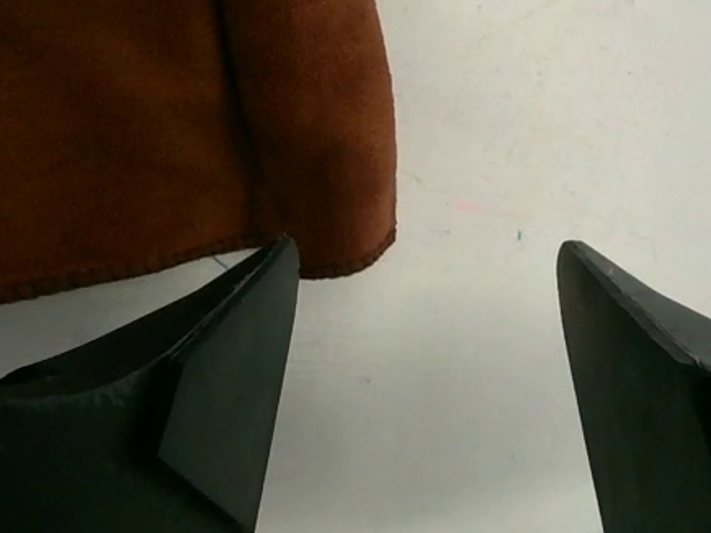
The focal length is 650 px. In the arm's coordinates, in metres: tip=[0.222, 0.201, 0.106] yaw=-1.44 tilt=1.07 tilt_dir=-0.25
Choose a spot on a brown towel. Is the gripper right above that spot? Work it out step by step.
Brown towel: at (146, 87)
Going straight down, the gripper lands at: (330, 250)
Error right in the image ≈ -0.049 m
Error up in the image ≈ 0.049 m
Image right, in the arm's axes = (cos(yaw), sin(yaw)) = (cos(-1.44), sin(-1.44)) = (0.130, -0.991)
Image up, in the arm's axes = (-sin(yaw), cos(yaw)) = (0.991, 0.130)
Move = error right · image right + error up · image up = -0.049 · (0.130, -0.991) + 0.049 · (0.991, 0.130) = (0.042, 0.055) m
Target = tip + move = (0.222, 0.201) + (0.042, 0.055) = (0.264, 0.256) m
Length of the move = √(0.042² + 0.055²) = 0.069 m
Lined up (within 0.02 m)? 0.069 ≥ 0.02, so no
